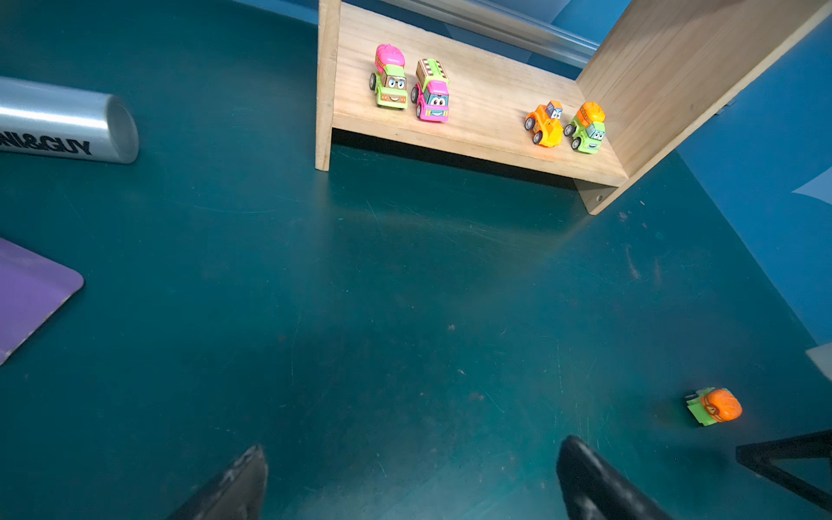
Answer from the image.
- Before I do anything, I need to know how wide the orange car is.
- 3.9 centimeters
